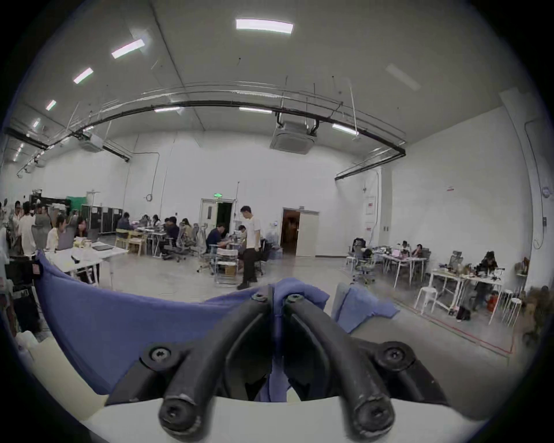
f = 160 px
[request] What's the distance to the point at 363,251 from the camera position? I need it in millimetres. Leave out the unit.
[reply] 4697
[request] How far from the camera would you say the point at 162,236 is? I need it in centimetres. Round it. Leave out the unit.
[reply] 406
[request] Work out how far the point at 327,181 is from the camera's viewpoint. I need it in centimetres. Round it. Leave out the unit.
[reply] 747
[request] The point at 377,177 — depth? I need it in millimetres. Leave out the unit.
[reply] 6769
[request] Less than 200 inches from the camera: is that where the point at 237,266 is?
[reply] Yes.
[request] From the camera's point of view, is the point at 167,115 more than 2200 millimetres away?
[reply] Yes.
